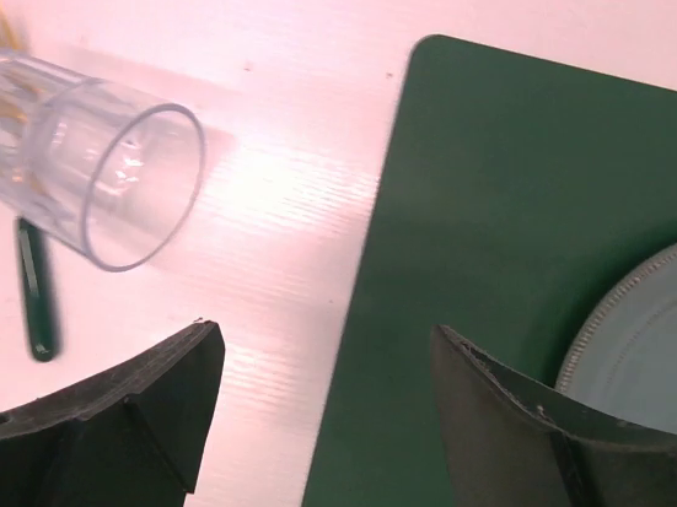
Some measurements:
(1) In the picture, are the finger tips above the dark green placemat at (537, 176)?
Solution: No.
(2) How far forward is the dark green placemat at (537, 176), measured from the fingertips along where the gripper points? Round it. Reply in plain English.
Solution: Around 5 inches forward.
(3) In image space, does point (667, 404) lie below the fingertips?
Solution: Yes.
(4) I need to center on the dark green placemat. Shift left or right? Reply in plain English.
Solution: Should be right.
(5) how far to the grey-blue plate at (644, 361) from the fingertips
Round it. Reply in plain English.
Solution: I'd put it at 8 inches.
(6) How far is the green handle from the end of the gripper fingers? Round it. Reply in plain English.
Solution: About 8 inches straight-line.
